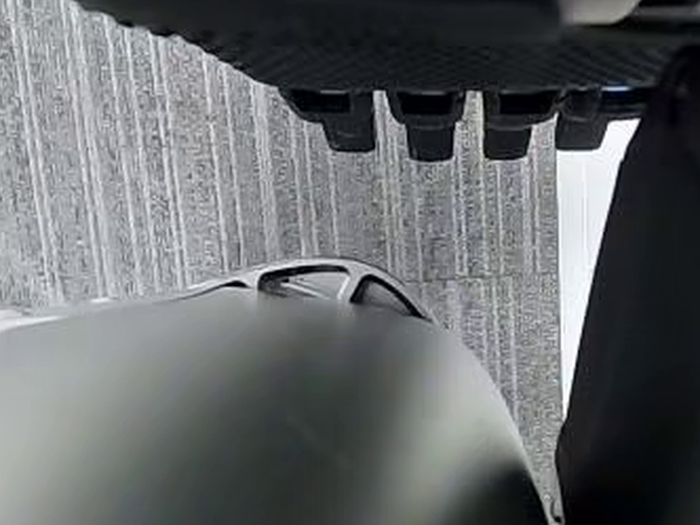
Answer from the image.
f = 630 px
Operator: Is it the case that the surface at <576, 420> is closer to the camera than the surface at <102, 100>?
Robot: Yep
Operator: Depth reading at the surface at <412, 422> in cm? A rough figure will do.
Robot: ~9 cm
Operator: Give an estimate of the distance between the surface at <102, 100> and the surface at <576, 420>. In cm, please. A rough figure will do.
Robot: ~61 cm
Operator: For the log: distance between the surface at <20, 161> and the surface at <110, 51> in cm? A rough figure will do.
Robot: ~13 cm
